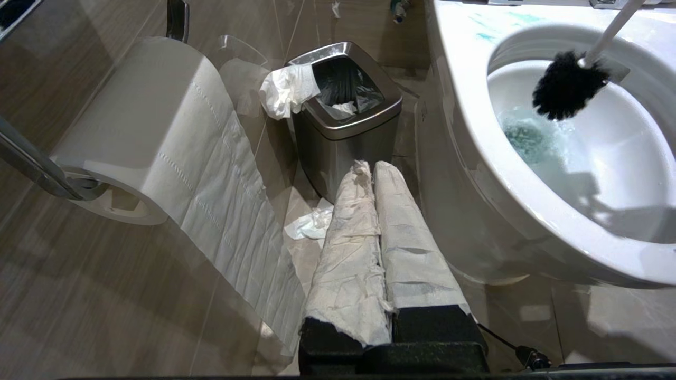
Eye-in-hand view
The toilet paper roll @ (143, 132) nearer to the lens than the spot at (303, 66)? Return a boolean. True
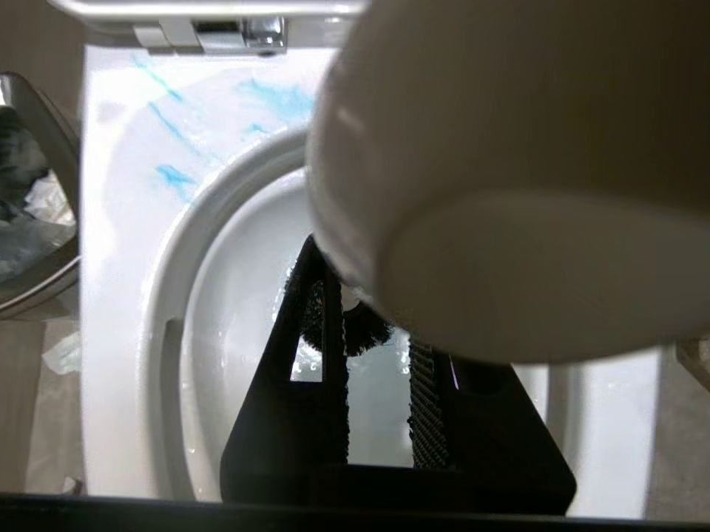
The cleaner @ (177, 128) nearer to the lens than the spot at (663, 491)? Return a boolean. True
